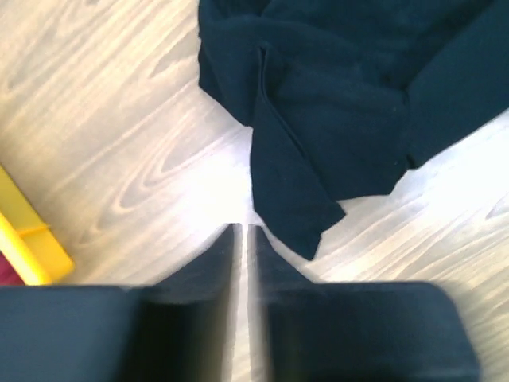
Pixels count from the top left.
Is the black cloth near column 352, row 91 neither right of the centre nor in the exact middle of the photo? No.
If a hand at the photo's centre retreats from the yellow tray near column 29, row 246, does it go right or left? Right.
